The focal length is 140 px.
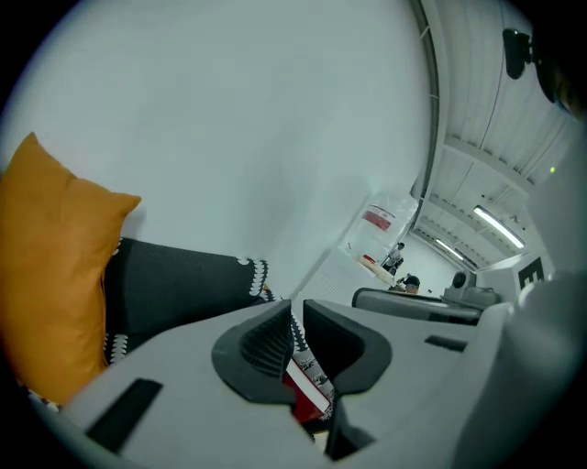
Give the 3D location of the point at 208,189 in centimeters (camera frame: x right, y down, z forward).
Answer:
(-22.6, -11.7, 31.8)

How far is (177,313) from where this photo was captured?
0.320 m

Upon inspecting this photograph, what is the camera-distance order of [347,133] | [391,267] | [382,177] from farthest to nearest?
[391,267], [382,177], [347,133]

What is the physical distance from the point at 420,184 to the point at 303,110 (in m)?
3.093

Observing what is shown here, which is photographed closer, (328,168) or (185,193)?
(185,193)

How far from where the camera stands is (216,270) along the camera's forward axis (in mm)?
406

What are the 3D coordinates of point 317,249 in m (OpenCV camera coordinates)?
(0.131, 0.092, 0.794)

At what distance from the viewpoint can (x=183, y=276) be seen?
0.330 metres

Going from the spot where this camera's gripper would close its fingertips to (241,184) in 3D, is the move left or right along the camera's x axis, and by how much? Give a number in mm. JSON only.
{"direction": "left", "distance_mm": 160}

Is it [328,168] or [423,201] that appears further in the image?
[423,201]

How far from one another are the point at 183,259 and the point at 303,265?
594 millimetres

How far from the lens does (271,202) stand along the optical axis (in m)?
0.460

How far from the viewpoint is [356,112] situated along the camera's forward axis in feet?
1.422

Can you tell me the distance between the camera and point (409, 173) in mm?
1201

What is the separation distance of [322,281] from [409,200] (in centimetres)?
69.5

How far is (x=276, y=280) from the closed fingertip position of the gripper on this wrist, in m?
0.645

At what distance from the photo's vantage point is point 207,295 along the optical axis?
38.6 centimetres

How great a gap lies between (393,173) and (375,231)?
631mm

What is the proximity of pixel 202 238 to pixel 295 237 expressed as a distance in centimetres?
38.0

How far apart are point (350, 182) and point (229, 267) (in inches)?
26.20

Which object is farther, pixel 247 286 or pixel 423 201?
pixel 423 201

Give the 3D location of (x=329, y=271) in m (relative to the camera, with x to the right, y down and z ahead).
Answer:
(0.202, 0.222, 0.784)

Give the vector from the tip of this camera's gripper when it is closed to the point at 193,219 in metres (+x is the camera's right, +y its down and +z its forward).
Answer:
(-0.288, -0.093, 0.220)

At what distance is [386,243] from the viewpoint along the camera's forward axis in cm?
67.6

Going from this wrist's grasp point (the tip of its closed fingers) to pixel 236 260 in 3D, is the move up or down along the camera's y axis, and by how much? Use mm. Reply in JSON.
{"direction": "down", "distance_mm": 41}

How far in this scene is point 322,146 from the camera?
1.462 ft

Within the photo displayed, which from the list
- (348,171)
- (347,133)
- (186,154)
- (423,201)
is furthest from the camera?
(423,201)
